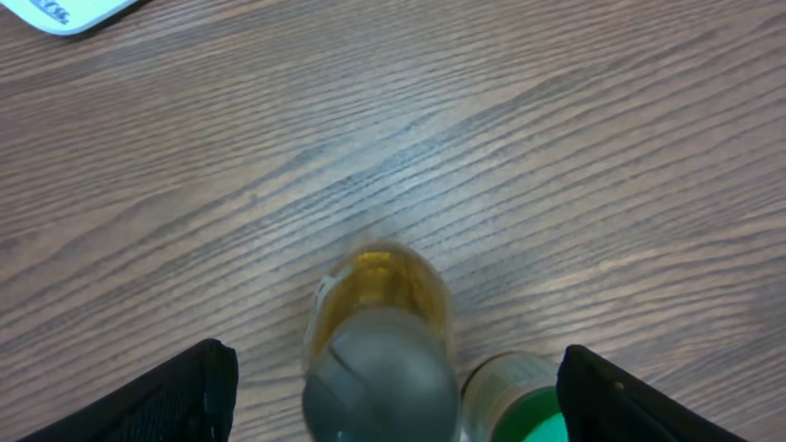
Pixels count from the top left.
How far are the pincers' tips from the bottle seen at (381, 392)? 13 mm
